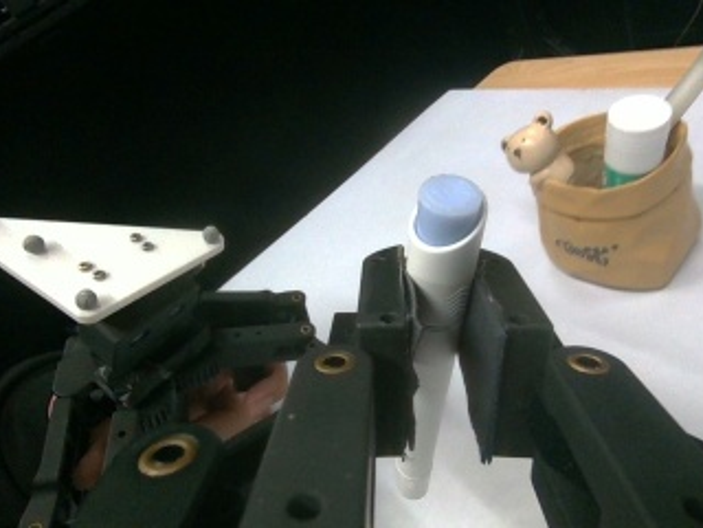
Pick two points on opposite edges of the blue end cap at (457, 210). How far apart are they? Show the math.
Physical size ~ 1.1 cm
Edge pixels: (418, 210), (482, 210)
Size in the image = 482 - 418 = 64 px
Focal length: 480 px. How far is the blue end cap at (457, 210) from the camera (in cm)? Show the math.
Distance = focal length * physical size / size in the image = 480 * 1.1 / 64 = 8.2 cm
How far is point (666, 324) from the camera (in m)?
0.25
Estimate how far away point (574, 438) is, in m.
0.06
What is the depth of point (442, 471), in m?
0.25
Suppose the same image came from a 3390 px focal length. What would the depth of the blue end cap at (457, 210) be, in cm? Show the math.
Distance = focal length * physical size / size in the image = 3390 * 1.1 / 64 = 58.3 cm
